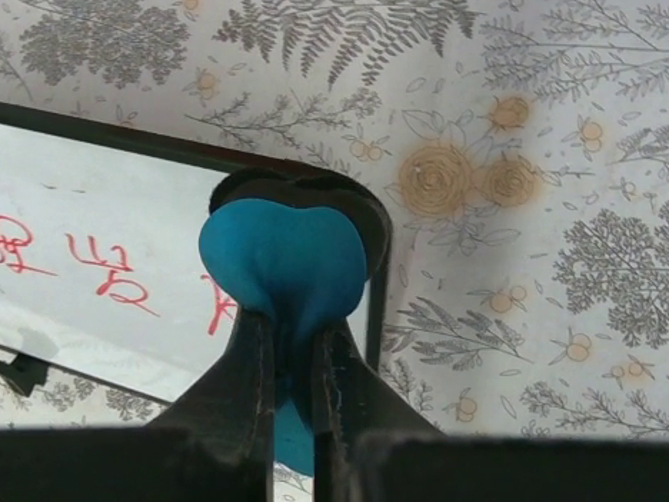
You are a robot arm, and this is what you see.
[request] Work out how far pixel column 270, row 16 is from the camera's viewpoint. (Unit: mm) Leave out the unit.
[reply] 378
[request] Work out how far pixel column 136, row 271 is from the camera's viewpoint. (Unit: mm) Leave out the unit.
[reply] 237
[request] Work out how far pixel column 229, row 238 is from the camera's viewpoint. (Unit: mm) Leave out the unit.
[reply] 124
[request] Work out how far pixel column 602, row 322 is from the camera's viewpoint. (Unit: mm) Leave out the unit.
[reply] 340
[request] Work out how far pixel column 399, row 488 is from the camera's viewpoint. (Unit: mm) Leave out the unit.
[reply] 33
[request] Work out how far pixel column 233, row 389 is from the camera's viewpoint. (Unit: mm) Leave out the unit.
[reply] 92
